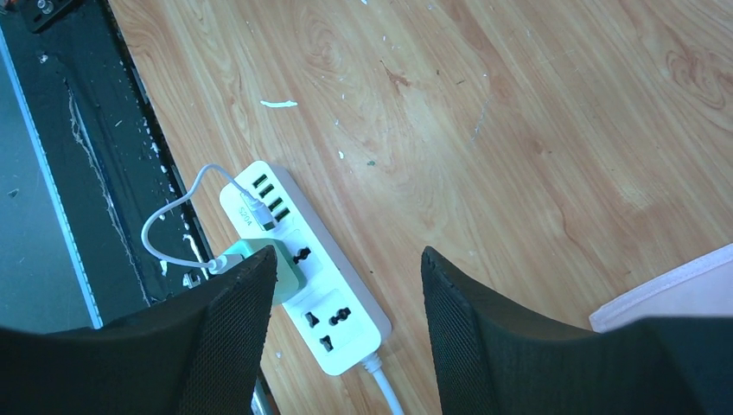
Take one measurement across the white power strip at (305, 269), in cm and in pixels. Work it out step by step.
Actual size ≈ 15.6 cm
Edge pixels: (241, 173), (364, 357)
Size in the image = √((364 − 241)² + (357 − 173)²) = 221 px
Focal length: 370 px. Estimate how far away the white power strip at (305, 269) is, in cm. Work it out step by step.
Distance = focal length × actual size ÷ size in the image = 370 × 15.6 ÷ 221 = 26.1 cm
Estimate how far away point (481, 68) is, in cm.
26.6
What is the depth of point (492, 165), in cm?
26.0
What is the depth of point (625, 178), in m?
0.24
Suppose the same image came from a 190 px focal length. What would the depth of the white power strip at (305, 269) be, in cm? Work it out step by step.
Distance = focal length × actual size ÷ size in the image = 190 × 15.6 ÷ 221 = 13.4 cm
